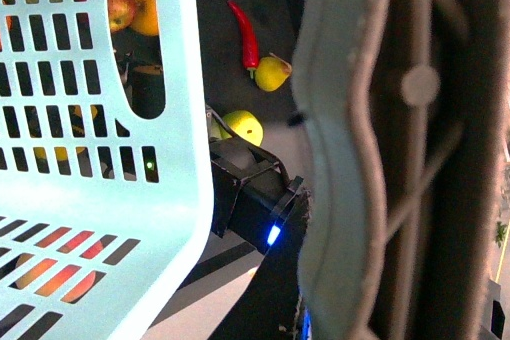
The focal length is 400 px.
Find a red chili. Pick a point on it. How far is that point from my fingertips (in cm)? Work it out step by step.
Where the fingertips would meet: pixel (326, 206), depth ≈ 10.2 cm
Red chili: pixel (247, 43), depth ≈ 78.0 cm
Ahead = object depth - fingertip depth = 78.0 - 10.2 = 67.8 cm
Right of the fingertips ≈ -9.4 cm
Down from the fingertips ≈ -17.6 cm
Total distance = sqrt(ahead^2 + right^2 + down^2) = sqrt(67.8^2 + (-9.4)^2 + (-17.6)^2) = 70.7 cm
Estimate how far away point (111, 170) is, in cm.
25.2
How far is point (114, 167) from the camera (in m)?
0.238
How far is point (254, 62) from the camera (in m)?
0.780
